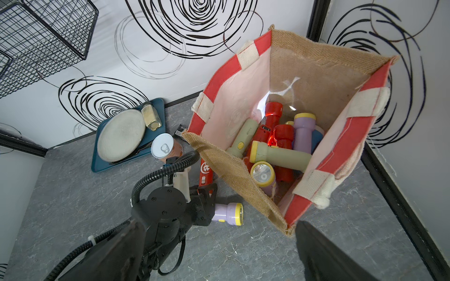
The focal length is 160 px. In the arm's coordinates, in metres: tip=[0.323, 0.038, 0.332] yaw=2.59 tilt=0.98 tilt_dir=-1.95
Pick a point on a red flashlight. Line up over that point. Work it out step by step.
Red flashlight: pixel (283, 131)
Where the gripper would land: (254, 230)
Offset right in the image ≈ 0.090 m
Offset up in the image ≈ 0.191 m
Image right, in the arm's axes = (cos(yaw), sin(yaw)) = (cos(2.59), sin(2.59)) = (-0.852, 0.524)
Image up, in the arm's axes = (-sin(yaw), cos(yaw)) = (-0.524, -0.852)
Move = offset right × image right + offset up × image up = 0.090 × (-0.852, 0.524) + 0.191 × (-0.524, -0.852) = (-0.177, -0.116) m
Target = tip + move = (0.323, 0.038) + (-0.177, -0.116) = (0.146, -0.078) m
Length of the move = √((-0.177)² + (-0.116)²) = 0.212 m
Lined up before the move (within 0.02 m)? 0.212 ≥ 0.02, so no
